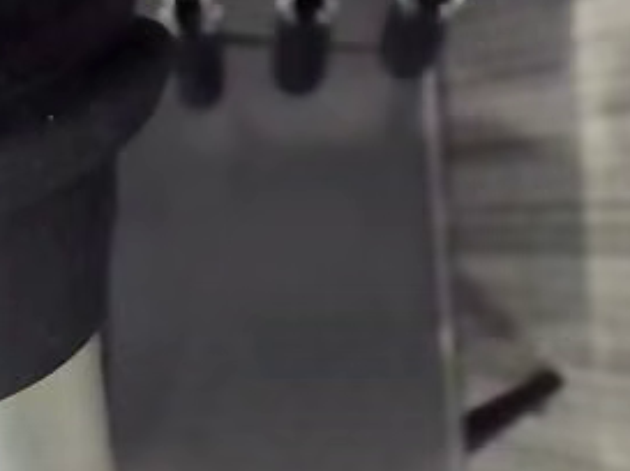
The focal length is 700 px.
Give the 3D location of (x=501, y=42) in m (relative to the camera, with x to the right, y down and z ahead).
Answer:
(0.188, -0.195, 0.696)

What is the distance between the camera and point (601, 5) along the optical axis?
2.057 ft

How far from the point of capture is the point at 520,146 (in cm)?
70.4

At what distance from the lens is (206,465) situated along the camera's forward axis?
36.5 centimetres

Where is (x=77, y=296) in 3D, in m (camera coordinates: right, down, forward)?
(-0.024, 0.006, 0.068)

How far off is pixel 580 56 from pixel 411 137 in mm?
265

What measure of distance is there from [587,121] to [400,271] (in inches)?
11.70

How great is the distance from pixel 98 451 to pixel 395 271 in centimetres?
39.8

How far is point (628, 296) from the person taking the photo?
0.664m

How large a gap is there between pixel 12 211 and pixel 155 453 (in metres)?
0.309

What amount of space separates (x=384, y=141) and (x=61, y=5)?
1.354 ft

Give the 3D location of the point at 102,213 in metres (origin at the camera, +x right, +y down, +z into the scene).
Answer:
(-0.022, -0.002, 0.069)

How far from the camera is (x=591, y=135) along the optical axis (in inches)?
25.81

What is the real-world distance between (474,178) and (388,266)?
31.6 centimetres

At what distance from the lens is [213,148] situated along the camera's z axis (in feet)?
1.152

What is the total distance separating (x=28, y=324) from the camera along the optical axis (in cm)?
6.3

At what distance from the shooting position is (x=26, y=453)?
69 millimetres

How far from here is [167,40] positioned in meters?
0.065
